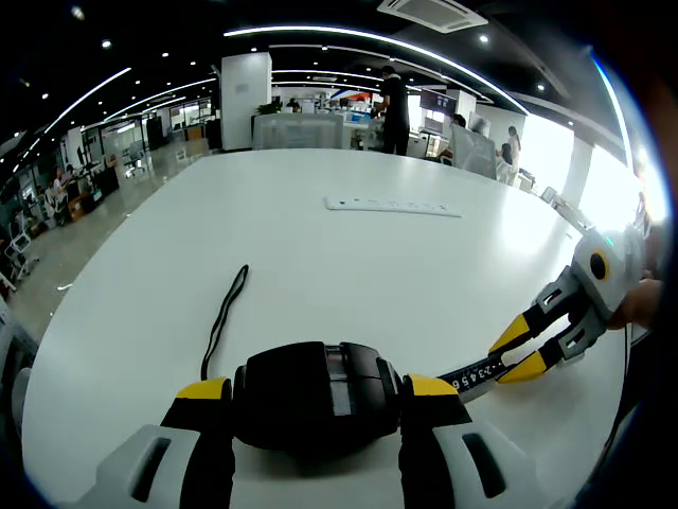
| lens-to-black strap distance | 190 mm |
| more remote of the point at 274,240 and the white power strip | the white power strip |
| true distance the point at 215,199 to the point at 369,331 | 376 mm |
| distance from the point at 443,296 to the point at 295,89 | 6742 mm |
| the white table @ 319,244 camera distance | 288 mm |
